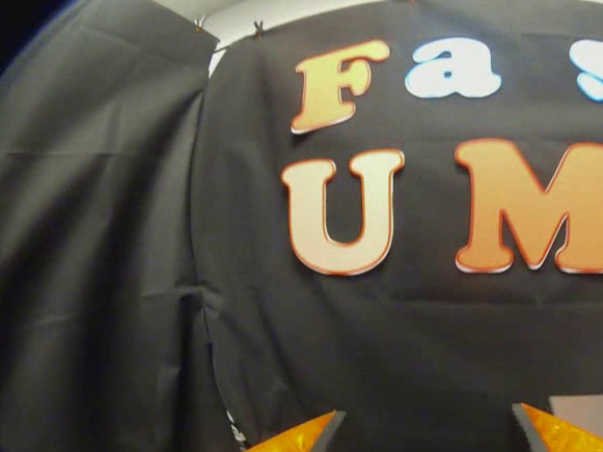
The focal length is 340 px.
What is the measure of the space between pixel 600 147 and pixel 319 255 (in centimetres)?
73.9

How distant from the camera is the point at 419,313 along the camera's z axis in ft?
2.257

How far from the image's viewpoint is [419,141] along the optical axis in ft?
2.389

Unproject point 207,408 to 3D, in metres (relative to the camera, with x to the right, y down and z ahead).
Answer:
(-0.342, 0.578, 0.831)

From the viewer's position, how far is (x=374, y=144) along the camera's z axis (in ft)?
2.591

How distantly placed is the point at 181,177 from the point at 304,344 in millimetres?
644

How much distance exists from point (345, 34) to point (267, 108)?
0.357 m

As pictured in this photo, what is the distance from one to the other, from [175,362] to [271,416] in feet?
1.184

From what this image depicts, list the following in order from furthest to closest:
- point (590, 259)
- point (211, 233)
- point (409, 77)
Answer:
1. point (211, 233)
2. point (409, 77)
3. point (590, 259)

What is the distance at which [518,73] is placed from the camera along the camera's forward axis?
2.014 ft

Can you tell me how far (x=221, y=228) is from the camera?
3.167 feet

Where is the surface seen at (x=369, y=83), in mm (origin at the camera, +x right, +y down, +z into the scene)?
(145, -446, 820)

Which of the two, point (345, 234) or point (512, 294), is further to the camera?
point (345, 234)

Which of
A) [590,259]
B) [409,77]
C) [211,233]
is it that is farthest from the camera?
[211,233]

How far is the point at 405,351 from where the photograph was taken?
2.289 ft

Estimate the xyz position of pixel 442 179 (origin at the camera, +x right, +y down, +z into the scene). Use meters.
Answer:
(0.304, -0.124, 0.689)

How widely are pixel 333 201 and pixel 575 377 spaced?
2.493 feet

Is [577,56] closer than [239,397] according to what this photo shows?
Yes

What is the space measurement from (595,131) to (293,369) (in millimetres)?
1055

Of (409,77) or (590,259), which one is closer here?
(590,259)

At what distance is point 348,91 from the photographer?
854 mm

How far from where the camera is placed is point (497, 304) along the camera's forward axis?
59.5 cm

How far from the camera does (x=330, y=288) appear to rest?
81.6 cm
